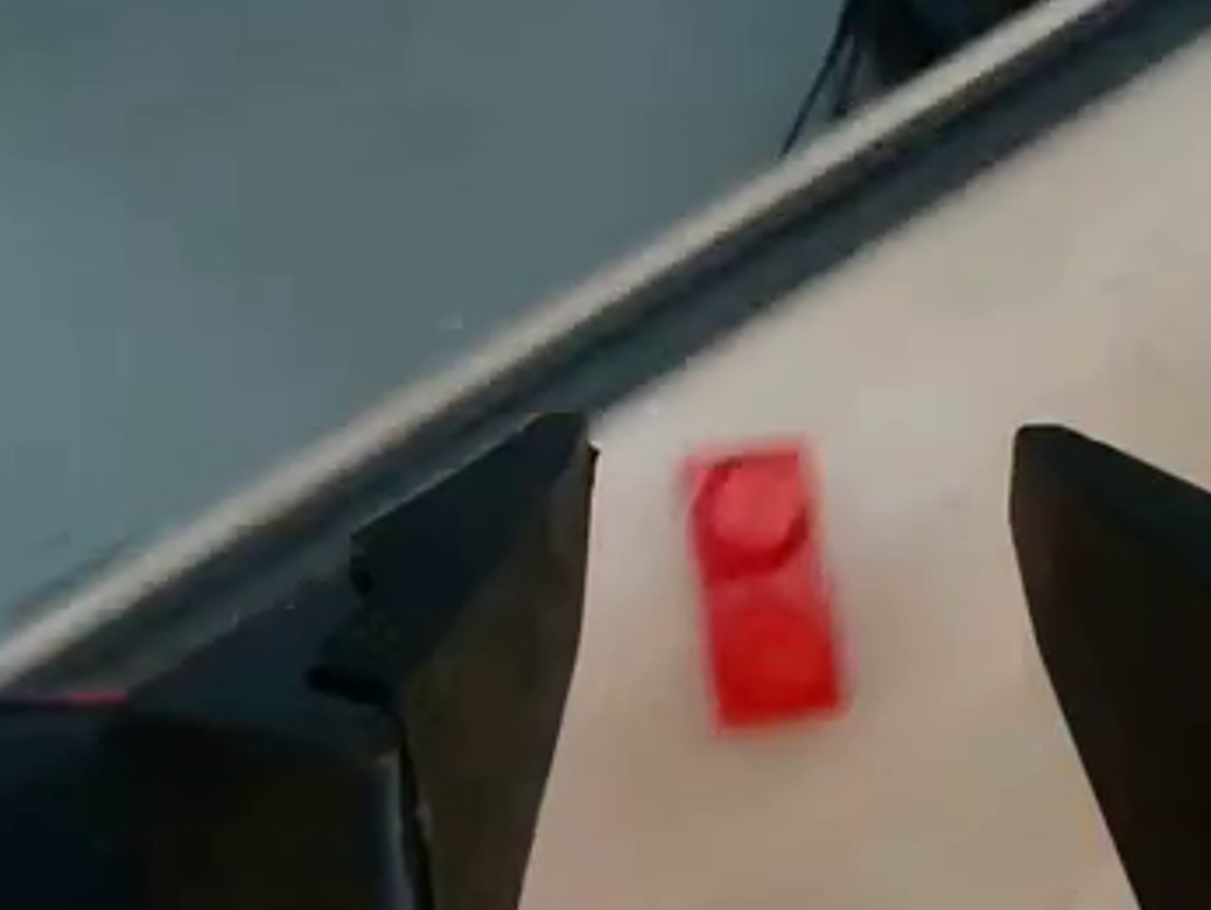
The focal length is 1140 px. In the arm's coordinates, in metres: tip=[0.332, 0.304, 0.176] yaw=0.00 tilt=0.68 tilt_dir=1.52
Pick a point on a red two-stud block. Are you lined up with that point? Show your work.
Red two-stud block: pixel (768, 603)
Where the gripper would land if lowered straight down: (710, 607)
Offset right in the image ≈ 0.013 m
Offset up in the image ≈ 0.001 m
Image right, in the arm's axes = (cos(yaw), sin(yaw)) = (cos(0.00), sin(0.00)) = (1.000, 0.000)
Image up, in the arm's axes = (-sin(yaw), cos(yaw)) = (0.000, 1.000)
Move = offset right * image right + offset up * image up = 0.013 * (1.000, 0.000) + 0.001 * (0.000, 1.000) = (0.013, 0.001) m
Target = tip + move = (0.332, 0.304) + (0.013, 0.001) = (0.345, 0.305) m
Distance to move = sqrt(0.013^2 + 0.001^2) = 0.013 m
Lined up (within 0.02 m)? 0.013 < 0.02, so yes
